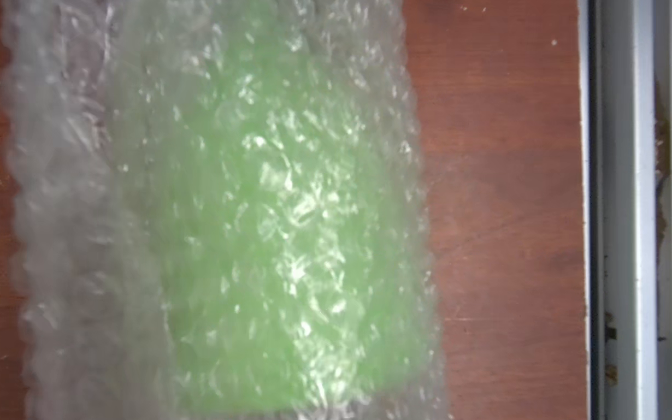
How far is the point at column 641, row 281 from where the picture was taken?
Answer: 17.3 cm
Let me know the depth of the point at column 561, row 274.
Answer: 17.0 cm
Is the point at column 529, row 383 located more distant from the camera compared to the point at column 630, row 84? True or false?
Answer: false
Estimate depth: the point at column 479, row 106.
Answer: 17.7 cm
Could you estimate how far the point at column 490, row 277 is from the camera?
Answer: 16.7 cm
